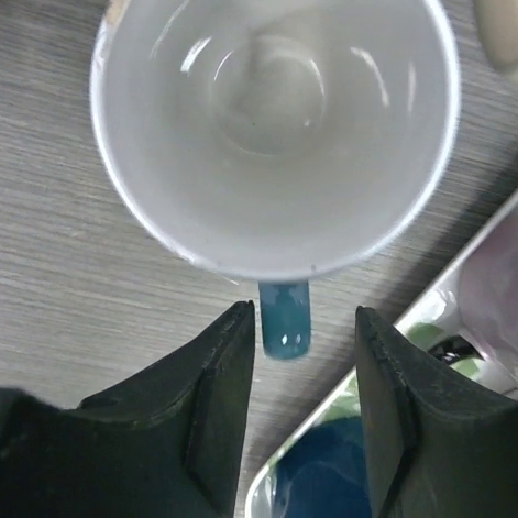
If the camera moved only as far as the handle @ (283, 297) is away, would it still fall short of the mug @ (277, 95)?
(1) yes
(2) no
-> (1) yes
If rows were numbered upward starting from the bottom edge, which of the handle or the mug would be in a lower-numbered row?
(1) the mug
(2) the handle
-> (2) the handle
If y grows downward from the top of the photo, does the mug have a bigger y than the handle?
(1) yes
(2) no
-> (2) no
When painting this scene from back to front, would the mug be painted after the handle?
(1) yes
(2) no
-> (2) no
